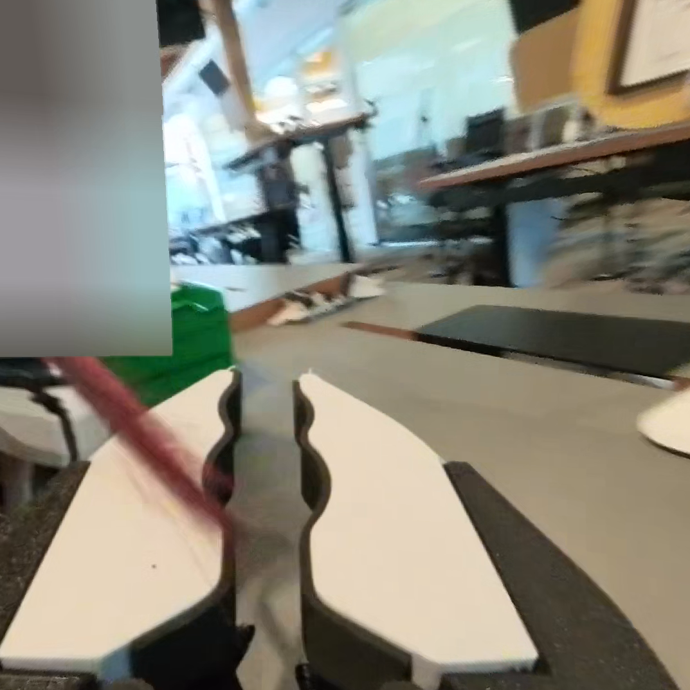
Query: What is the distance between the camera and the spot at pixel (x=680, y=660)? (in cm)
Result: 17.0
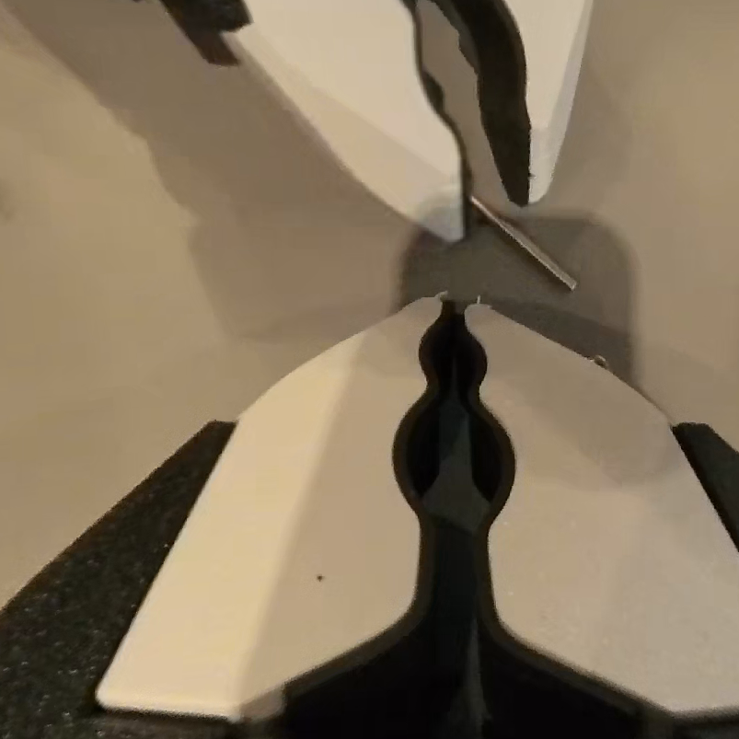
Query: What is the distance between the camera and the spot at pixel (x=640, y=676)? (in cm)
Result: 6.2
